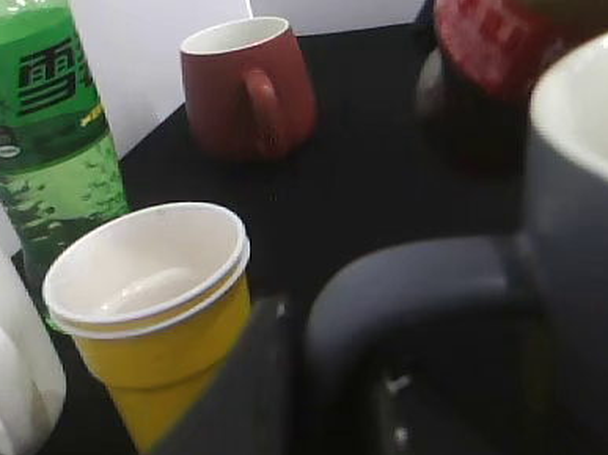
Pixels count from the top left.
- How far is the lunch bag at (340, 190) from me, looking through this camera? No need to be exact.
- I can't spot any lunch bag.
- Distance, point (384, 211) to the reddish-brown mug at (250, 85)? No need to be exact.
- The straight-line distance between point (384, 211) and the reddish-brown mug at (250, 85) is 13 cm.
